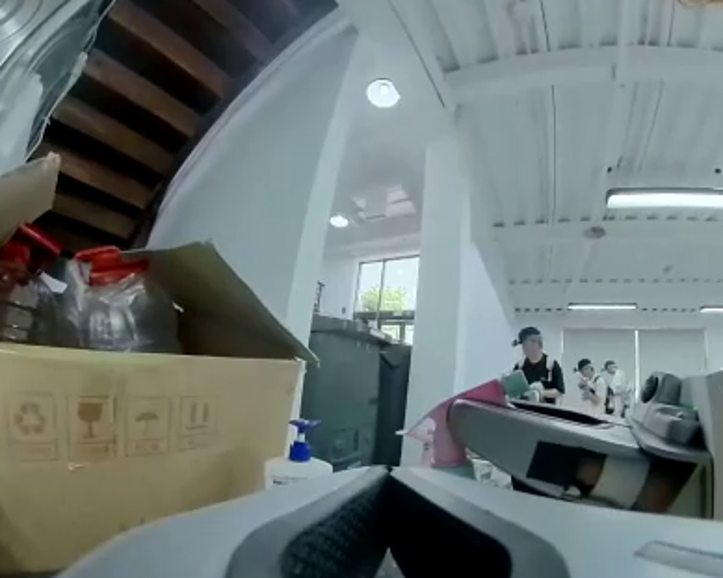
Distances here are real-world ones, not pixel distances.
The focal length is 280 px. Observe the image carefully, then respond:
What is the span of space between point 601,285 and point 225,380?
508.4 centimetres

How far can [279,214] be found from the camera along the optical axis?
89.9 centimetres

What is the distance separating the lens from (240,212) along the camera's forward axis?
1.068 m

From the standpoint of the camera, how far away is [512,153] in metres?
1.982

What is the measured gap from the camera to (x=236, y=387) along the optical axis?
33.1cm

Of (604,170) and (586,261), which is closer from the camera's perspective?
(604,170)

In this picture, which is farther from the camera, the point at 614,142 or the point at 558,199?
the point at 558,199

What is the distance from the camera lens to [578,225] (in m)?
2.467

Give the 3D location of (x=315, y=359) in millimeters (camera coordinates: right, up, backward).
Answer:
(-77, -114, -446)

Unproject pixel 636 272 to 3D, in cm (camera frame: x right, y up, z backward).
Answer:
(393.0, 40.3, -304.8)

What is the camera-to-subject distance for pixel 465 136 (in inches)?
71.03

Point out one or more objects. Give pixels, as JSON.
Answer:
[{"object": "cardboard box", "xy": [101, 441]}]

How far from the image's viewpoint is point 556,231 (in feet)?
8.590

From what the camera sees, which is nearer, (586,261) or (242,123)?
(242,123)

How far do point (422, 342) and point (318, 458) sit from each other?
0.761 meters

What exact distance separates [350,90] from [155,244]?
1.596m

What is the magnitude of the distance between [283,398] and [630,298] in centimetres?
516.2

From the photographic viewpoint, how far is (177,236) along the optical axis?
1.466 m
